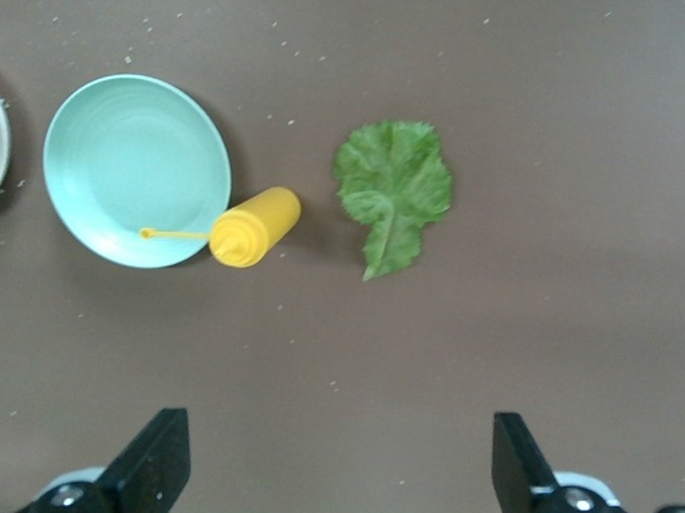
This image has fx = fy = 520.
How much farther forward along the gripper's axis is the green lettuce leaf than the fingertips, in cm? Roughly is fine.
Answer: 37
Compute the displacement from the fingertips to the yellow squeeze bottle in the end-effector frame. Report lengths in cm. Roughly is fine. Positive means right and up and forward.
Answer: -9, +4, +25
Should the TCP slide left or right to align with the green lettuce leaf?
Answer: right
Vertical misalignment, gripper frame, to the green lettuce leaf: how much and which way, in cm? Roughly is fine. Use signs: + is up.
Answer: +8
